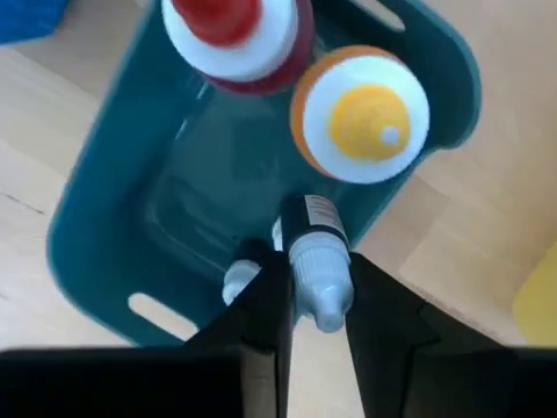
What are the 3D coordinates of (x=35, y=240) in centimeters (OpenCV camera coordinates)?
(-13.8, 1.8, 21.5)

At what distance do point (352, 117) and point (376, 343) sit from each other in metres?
0.045

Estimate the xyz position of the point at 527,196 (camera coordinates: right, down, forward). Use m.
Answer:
(0.118, -0.006, 0.175)

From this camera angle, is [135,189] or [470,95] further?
[135,189]

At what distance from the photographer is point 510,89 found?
16.2 cm

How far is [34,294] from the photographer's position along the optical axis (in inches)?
8.91

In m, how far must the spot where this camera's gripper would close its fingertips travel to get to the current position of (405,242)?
0.095

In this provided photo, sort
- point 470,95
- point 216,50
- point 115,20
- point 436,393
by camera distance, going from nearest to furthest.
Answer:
1. point 436,393
2. point 216,50
3. point 470,95
4. point 115,20

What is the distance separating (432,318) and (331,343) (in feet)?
0.510

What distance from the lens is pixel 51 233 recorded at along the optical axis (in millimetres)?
140

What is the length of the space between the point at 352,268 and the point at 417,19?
0.250ft

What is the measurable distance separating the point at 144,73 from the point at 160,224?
0.090m

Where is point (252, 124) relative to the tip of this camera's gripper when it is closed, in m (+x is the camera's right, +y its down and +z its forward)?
(-0.025, -0.058, 0.069)

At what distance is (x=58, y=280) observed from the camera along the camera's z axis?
14.5cm

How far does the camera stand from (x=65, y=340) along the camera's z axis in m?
0.234

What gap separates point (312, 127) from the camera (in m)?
0.081

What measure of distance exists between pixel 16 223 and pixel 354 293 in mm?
207

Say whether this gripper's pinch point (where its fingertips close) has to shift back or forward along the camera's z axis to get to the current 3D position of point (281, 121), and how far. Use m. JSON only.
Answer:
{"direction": "forward", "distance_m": 0.067}

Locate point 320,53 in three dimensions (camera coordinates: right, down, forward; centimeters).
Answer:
(1.8, -6.7, 16.3)

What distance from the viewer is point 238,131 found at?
0.180 metres

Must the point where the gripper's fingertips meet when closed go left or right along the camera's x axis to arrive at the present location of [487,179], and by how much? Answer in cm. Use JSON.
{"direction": "right", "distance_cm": 8.6}

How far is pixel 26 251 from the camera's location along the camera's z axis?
218 millimetres

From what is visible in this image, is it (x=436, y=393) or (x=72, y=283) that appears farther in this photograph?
(x=72, y=283)

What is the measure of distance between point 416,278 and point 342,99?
0.473ft

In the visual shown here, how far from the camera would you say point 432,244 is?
0.187 m

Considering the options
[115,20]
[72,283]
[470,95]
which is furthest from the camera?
[115,20]

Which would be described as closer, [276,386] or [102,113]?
[276,386]
